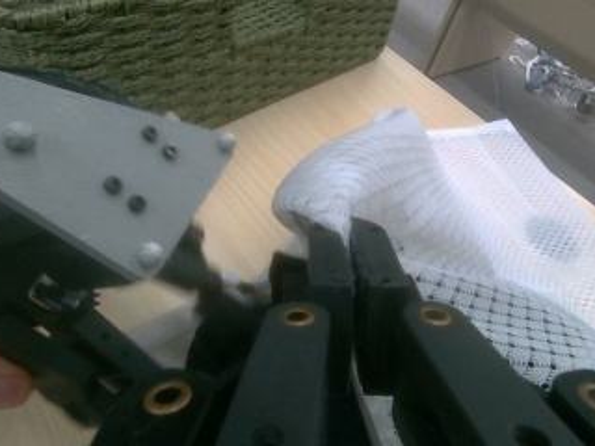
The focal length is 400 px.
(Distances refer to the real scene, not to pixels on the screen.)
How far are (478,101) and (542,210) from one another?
1.53 metres

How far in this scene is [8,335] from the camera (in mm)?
126

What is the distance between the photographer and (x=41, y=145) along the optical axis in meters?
0.10

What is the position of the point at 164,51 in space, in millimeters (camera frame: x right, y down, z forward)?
(-87, -112, 264)

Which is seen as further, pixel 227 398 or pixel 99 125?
pixel 99 125

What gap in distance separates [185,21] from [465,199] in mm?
251

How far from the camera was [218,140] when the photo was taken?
0.13 meters

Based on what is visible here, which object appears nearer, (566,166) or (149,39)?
(149,39)

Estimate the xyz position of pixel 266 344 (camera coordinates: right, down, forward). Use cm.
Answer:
(-0.5, 1.9, 6.4)

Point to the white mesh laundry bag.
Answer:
(508, 251)

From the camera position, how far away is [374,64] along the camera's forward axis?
454 millimetres

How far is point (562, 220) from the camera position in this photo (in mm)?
346

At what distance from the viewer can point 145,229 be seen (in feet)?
0.34

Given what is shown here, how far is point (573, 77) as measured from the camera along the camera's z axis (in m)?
1.77

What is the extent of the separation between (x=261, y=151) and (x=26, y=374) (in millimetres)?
242

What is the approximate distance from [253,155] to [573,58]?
1.34 m

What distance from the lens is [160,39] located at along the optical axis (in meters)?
0.26

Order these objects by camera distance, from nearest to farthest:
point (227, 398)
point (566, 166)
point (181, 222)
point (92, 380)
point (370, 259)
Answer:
point (227, 398)
point (370, 259)
point (181, 222)
point (92, 380)
point (566, 166)
